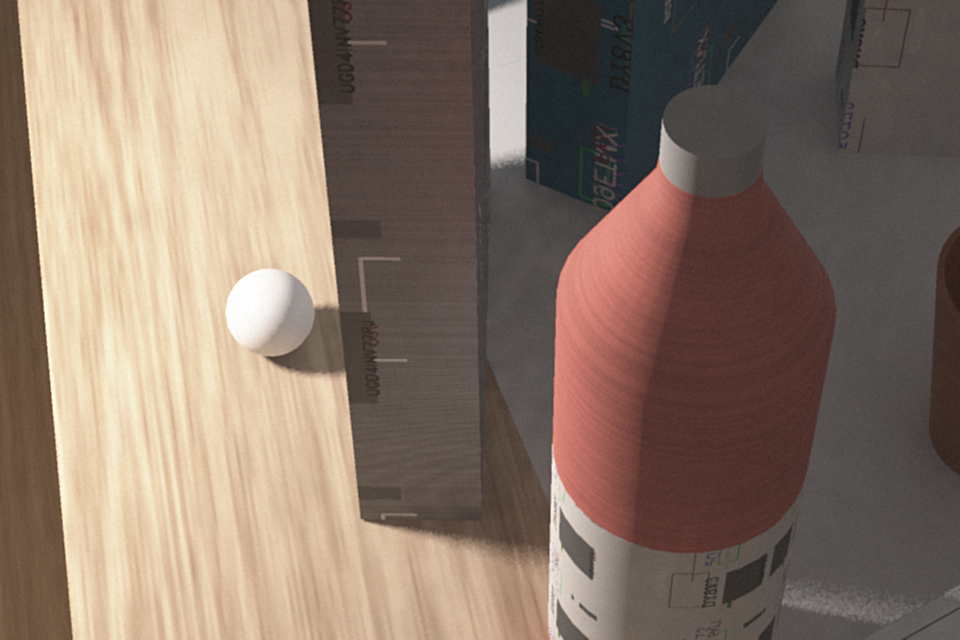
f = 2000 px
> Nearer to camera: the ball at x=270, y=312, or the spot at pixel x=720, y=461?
The spot at pixel x=720, y=461
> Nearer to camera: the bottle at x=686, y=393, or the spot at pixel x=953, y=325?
The bottle at x=686, y=393
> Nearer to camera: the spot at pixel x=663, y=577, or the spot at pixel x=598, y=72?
The spot at pixel x=663, y=577
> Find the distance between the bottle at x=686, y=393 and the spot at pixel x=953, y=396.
About 10.6 inches
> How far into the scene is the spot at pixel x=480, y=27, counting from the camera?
About 30.0 inches
